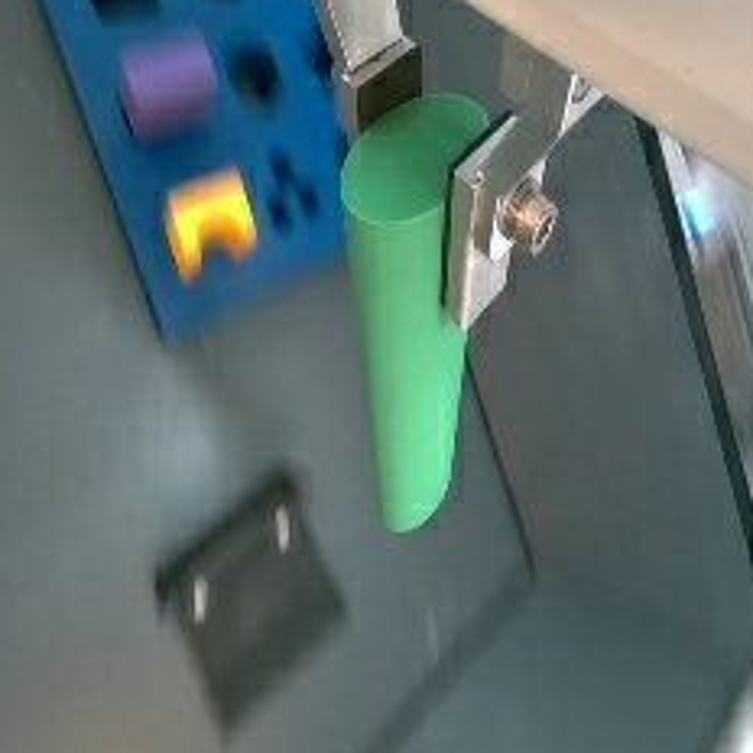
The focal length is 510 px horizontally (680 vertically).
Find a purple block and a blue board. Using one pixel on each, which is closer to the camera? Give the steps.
Purple block: at (167, 86), depth ≈ 32.2 cm
Blue board: at (274, 115), depth ≈ 40.7 cm
Comparison: 32.2 < 40.7
Closer: purple block
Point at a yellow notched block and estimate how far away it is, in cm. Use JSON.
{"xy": [215, 209], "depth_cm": 33.3}
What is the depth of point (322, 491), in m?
0.462
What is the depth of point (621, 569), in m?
0.539
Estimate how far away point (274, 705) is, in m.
0.433
